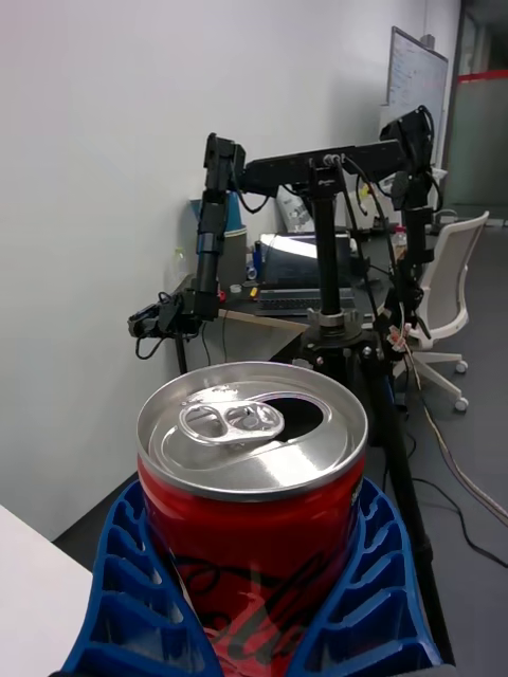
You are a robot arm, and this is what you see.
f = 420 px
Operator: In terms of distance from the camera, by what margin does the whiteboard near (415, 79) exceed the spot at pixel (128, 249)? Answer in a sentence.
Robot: The whiteboard near (415, 79) sits deeper in the scene than the spot at pixel (128, 249), by 1.55 meters.
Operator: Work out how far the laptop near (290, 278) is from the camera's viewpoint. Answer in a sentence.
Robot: Looking through the camera, the laptop near (290, 278) is about 1.68 meters away.
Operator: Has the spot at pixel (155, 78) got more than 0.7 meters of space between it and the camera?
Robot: yes
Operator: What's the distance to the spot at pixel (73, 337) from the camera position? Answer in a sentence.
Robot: The depth at the spot at pixel (73, 337) is 1.37 meters.
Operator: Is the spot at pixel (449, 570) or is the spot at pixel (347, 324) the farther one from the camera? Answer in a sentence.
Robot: Given the spot at pixel (449, 570) and the spot at pixel (347, 324), the farther one from the lens is the spot at pixel (449, 570).
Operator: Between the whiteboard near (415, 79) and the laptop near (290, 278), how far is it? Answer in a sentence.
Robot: The distance from the laptop near (290, 278) to the whiteboard near (415, 79) is 2.41 meters.
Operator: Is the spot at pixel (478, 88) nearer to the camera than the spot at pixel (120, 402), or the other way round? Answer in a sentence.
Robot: Looking at the spot at pixel (120, 402) and the spot at pixel (478, 88), the camera sits closer to the spot at pixel (120, 402).
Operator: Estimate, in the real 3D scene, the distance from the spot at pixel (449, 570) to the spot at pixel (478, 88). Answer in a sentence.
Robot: The distance from the spot at pixel (449, 570) to the spot at pixel (478, 88) is 6.44 meters.
